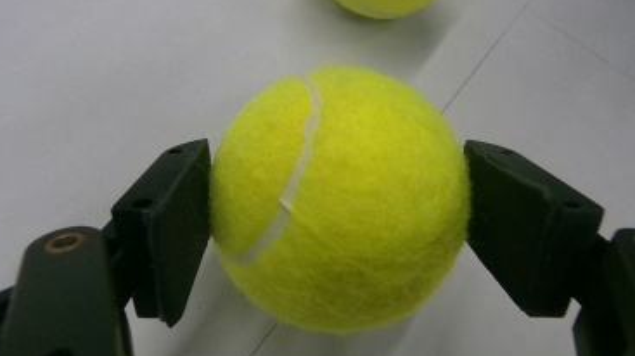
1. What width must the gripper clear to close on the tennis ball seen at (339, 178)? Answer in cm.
6.4
